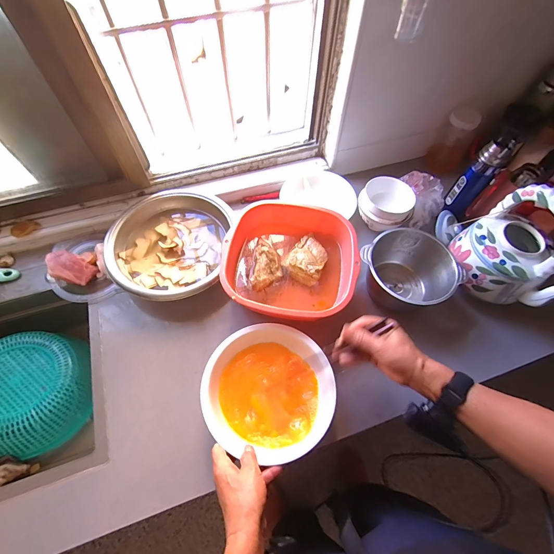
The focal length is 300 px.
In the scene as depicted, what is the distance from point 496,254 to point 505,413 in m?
0.324

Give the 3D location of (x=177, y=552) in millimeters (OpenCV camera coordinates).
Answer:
(-346, 962, 1036)

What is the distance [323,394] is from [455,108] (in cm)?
75.7

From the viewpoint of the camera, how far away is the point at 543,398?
56.66 inches

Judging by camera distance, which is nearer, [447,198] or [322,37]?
[322,37]

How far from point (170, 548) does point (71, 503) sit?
0.815m

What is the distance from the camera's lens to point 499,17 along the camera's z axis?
66.4cm

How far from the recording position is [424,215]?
748 millimetres

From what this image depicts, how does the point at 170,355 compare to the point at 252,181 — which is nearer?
the point at 170,355

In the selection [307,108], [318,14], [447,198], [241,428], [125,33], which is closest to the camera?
[241,428]

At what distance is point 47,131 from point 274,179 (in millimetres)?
484

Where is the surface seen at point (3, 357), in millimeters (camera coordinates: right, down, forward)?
(-591, 175, 642)

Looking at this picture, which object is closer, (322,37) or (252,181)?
(322,37)

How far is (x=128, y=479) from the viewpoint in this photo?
49.6cm

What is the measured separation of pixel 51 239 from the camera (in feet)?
2.256

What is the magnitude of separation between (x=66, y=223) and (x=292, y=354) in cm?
60.6

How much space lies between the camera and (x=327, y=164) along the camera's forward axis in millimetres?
799

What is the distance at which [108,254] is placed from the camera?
62.8cm

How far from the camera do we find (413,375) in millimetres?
430

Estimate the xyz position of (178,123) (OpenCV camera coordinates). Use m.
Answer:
(-0.249, -0.387, 0.750)

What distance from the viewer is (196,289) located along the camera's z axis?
60.7 centimetres

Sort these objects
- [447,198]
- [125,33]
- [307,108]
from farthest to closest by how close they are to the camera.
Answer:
[307,108] > [447,198] > [125,33]

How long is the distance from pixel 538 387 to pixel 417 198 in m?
1.352
